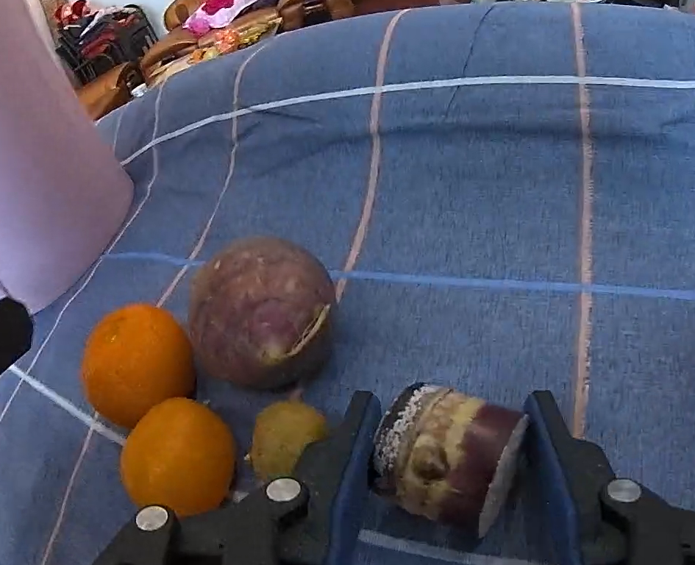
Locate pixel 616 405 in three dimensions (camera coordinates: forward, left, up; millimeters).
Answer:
(109, -75, -36)

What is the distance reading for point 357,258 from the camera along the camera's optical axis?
18.1 cm

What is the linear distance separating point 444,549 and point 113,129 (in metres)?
0.373

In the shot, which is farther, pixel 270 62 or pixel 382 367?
pixel 270 62

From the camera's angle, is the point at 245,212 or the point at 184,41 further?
the point at 184,41

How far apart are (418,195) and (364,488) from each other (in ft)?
0.411

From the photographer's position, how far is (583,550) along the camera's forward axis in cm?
5.6

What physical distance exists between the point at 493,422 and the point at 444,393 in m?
0.014

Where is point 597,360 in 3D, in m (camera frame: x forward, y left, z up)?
(0.120, -0.075, -0.024)

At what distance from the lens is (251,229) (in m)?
0.214

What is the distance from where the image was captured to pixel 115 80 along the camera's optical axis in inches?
107.81

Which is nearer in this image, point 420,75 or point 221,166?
point 420,75

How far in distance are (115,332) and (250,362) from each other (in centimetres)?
5.8

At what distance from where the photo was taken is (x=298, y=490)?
0.252ft

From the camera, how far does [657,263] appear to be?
132 millimetres

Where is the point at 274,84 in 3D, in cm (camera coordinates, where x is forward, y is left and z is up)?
(22.6, 4.3, 10.5)

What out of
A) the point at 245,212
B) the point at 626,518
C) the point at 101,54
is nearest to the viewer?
the point at 626,518

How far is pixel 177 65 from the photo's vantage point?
74.09 inches

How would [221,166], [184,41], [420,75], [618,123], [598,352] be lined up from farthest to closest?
1. [184,41]
2. [221,166]
3. [420,75]
4. [618,123]
5. [598,352]

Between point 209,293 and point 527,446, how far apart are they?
0.322 ft

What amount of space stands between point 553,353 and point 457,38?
144 millimetres

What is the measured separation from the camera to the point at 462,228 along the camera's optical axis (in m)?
0.170

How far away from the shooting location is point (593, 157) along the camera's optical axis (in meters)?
0.152
